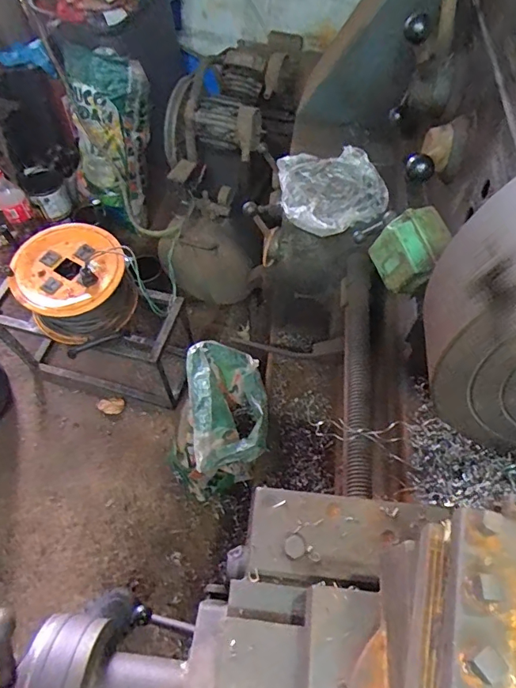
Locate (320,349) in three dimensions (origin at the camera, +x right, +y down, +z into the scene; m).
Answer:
(0.134, 0.011, 0.987)

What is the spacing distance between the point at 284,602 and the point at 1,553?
1.170 meters

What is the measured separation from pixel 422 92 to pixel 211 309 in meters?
1.035

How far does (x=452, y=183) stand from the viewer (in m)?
0.701

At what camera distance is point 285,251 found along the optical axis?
0.965 meters

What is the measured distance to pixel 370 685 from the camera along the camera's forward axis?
0.385 metres

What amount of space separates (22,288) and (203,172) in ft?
1.809

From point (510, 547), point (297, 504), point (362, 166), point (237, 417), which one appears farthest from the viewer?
point (237, 417)

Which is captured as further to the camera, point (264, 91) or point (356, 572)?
point (264, 91)

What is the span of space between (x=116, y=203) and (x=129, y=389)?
673 millimetres

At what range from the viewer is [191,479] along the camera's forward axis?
1.241 m

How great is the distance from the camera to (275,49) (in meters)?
1.291

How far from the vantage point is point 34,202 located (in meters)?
1.648

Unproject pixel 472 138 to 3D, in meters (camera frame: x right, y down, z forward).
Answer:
(0.298, -0.286, 0.642)

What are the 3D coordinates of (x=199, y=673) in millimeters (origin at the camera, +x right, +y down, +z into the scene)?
(-55, 309, 433)

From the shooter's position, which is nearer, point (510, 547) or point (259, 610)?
point (510, 547)

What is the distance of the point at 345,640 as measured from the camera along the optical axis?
414 millimetres

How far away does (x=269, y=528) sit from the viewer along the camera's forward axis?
0.522 metres

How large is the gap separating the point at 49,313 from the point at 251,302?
0.691m

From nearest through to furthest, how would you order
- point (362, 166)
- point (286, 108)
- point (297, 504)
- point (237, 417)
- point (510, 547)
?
1. point (510, 547)
2. point (297, 504)
3. point (362, 166)
4. point (237, 417)
5. point (286, 108)

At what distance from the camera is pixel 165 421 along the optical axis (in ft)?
4.761

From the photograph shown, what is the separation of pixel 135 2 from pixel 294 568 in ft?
5.947

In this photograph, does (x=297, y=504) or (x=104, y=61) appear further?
(x=104, y=61)
